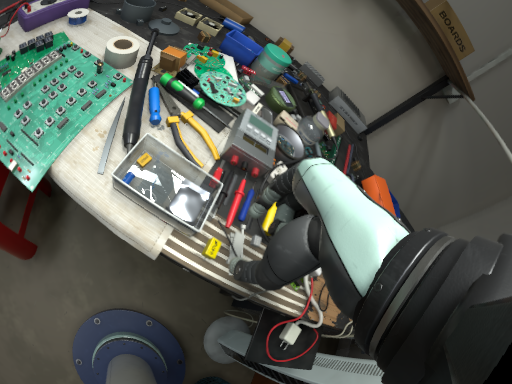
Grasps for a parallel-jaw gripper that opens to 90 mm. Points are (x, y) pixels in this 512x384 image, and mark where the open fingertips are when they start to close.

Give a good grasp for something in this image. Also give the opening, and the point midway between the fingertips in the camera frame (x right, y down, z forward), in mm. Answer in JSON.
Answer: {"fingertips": [[103, 129], [122, 133]], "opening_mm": 29, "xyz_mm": [-191, -81, 228]}

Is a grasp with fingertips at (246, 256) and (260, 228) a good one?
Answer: No

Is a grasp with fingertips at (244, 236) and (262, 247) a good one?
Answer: Yes

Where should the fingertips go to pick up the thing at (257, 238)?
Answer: [[244, 237], [263, 246]]

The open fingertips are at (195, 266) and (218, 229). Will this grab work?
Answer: Yes

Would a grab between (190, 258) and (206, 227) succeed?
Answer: No

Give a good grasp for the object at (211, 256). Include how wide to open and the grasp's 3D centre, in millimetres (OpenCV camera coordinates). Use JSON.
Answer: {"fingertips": [[201, 265], [216, 233]], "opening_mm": 46, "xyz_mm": [-58, 71, 251]}

